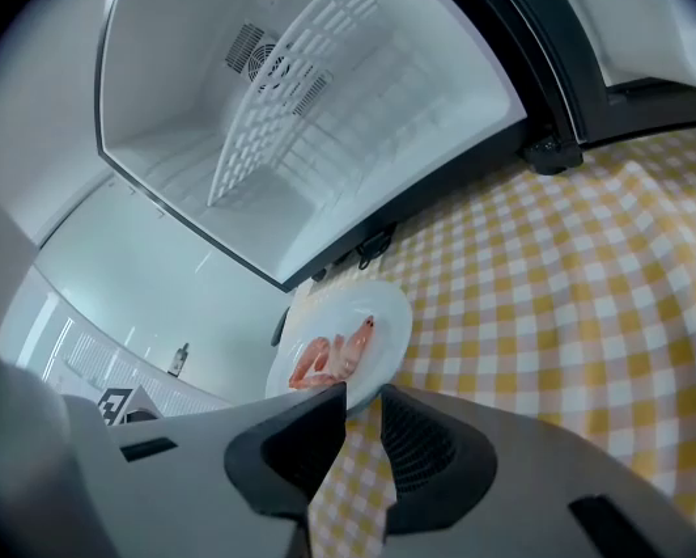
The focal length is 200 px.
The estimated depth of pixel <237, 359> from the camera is 1.18 m.
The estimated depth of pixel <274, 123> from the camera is 0.27 m.
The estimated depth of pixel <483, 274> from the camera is 0.11 m.
